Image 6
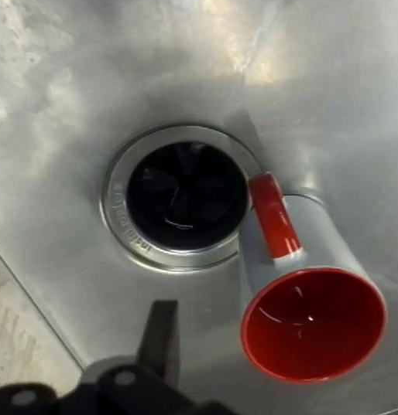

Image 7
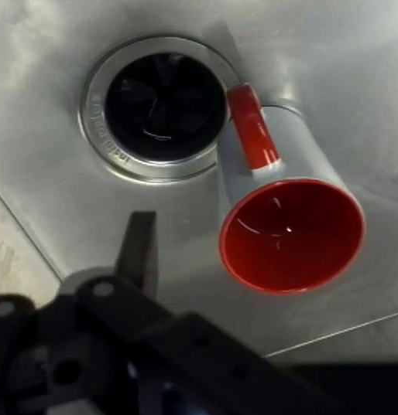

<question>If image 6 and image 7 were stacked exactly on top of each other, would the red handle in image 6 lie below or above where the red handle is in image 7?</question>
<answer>below</answer>
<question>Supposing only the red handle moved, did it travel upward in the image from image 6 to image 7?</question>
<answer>yes</answer>
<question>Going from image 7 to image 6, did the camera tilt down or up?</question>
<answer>up</answer>
